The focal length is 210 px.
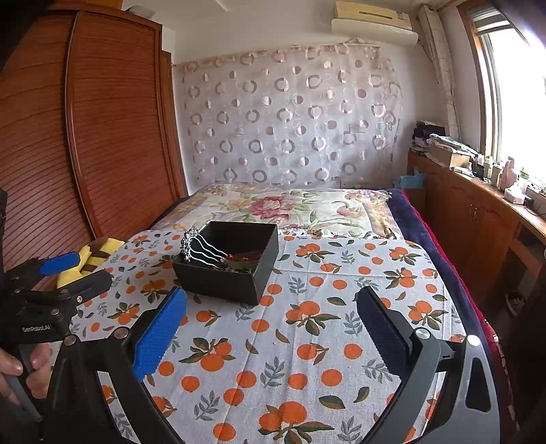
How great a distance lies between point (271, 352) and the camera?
206 millimetres

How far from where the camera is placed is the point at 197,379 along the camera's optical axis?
0.17 m

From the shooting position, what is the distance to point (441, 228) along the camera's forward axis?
4.099ft

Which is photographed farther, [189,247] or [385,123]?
[385,123]

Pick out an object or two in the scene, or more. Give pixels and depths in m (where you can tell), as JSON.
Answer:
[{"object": "orange-print cloth", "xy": [307, 341], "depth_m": 0.215}, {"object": "red bracelet", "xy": [247, 255]}, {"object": "black open box", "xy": [218, 285], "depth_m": 0.267}, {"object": "silver hair comb", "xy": [201, 251], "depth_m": 0.323}, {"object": "yellow striped plush toy", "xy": [99, 253], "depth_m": 0.514}]

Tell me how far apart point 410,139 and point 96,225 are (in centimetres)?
259.4

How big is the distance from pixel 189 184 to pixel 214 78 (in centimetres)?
127.8

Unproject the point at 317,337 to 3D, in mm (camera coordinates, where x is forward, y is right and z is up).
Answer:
(218, 53, -124)

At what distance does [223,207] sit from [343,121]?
1434mm

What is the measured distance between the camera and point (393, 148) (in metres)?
1.76

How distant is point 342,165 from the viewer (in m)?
1.98

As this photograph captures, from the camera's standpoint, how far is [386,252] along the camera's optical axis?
339 mm

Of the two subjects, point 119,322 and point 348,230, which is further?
point 348,230

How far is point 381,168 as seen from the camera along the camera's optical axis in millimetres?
1869

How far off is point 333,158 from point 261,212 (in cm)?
120.8

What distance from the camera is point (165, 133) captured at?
117.1 centimetres

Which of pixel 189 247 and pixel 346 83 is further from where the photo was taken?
pixel 346 83

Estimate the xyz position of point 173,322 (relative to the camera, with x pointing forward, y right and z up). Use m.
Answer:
(0.089, -0.049, -0.046)
